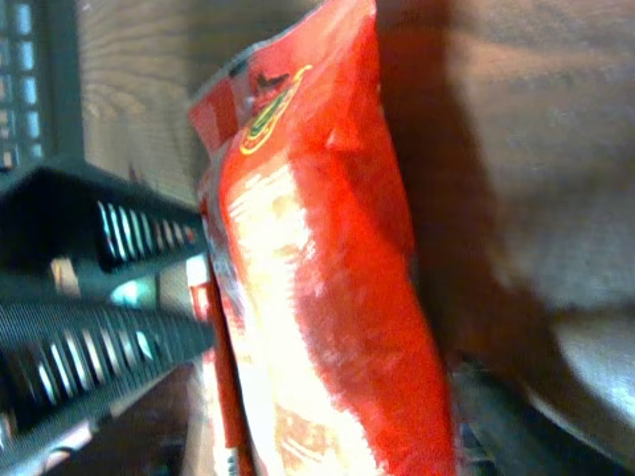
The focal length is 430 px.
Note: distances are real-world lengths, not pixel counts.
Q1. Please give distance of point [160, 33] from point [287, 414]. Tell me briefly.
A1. The distance is about 23.8cm.

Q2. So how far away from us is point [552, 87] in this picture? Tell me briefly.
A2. About 8.3cm.

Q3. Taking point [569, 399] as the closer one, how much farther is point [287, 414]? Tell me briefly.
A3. I'd say 2.1cm.

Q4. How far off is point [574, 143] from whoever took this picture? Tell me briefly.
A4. Close to 8.1cm.

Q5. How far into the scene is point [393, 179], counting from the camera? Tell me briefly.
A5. About 10.2cm.

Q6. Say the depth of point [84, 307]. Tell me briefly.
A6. 11.5cm, roughly.

